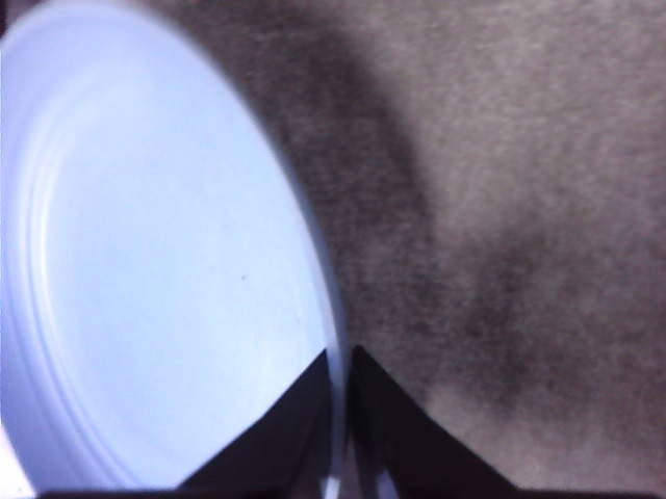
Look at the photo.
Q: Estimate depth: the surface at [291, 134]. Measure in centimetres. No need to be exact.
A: The depth of the surface at [291, 134] is 14 centimeters.
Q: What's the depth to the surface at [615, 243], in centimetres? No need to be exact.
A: The estimated depth of the surface at [615, 243] from the camera is 10 centimeters.
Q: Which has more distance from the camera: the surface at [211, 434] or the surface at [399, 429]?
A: Of the surface at [399, 429] and the surface at [211, 434], the camera is farther from the surface at [211, 434].
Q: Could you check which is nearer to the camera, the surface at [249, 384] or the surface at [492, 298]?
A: Looking at the surface at [249, 384] and the surface at [492, 298], the camera sits closer to the surface at [492, 298].
